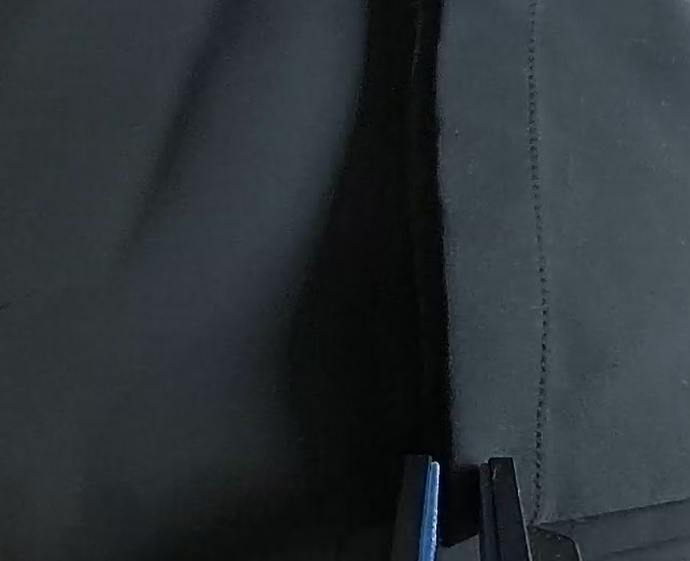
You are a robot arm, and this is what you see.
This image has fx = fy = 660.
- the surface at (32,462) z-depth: 11.0 centimetres.
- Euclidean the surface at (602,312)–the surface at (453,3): 7.9 centimetres.
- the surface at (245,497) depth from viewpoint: 12.2 centimetres.
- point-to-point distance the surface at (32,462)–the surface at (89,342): 2.5 centimetres.
